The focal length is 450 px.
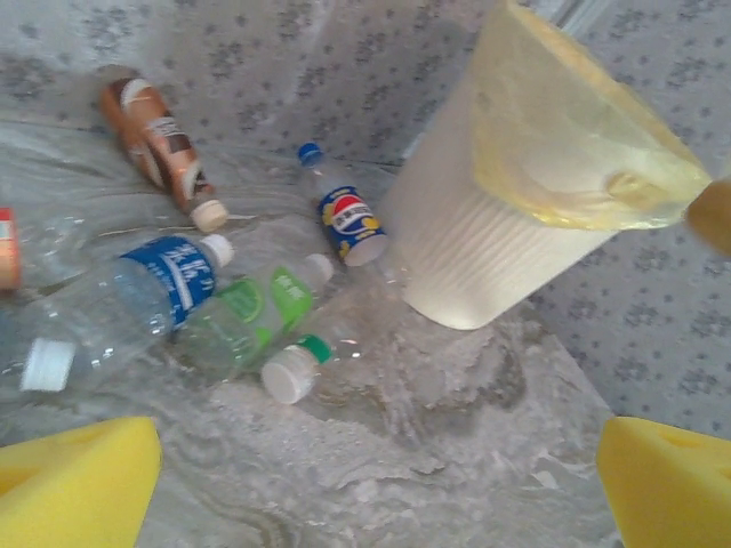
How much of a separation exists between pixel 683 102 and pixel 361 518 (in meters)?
0.67

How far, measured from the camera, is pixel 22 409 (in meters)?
0.28

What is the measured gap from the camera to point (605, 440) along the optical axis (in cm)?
9.1

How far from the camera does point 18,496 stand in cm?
6.1

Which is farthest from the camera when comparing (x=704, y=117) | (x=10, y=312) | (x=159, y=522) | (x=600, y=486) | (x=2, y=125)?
(x=704, y=117)

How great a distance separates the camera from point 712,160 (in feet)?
1.95

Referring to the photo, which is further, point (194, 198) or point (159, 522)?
point (194, 198)

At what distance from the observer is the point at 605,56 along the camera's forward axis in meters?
0.68

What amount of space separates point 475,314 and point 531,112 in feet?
0.83

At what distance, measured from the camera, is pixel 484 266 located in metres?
0.48

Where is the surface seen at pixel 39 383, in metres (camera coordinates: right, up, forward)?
(-0.195, -0.064, 0.260)

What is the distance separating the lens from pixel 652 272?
2.150ft

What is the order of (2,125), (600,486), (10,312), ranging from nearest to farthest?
1. (10,312)
2. (2,125)
3. (600,486)

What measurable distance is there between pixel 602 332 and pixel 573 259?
30.0cm

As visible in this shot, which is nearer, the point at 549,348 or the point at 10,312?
the point at 10,312

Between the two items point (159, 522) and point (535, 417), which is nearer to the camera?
point (159, 522)

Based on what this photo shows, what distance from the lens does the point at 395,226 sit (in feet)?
1.74

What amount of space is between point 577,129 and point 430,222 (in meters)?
0.17

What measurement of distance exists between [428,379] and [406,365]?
31 mm

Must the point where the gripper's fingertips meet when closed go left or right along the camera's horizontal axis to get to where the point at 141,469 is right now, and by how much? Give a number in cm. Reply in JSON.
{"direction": "left", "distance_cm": 4.7}

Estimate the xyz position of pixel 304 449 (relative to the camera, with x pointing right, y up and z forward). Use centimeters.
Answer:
(-5.4, -14.2, 36.3)

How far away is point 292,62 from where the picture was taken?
20.94 inches

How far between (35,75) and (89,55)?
0.05m

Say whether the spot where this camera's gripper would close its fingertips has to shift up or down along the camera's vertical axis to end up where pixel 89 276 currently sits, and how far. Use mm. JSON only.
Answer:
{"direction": "up", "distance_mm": 34}

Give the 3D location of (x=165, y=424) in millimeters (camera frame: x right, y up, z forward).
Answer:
(-147, -107, 318)

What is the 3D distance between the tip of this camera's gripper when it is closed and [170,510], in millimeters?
261

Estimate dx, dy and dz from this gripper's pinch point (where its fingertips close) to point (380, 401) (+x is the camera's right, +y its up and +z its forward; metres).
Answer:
(0.008, -0.088, 0.342)
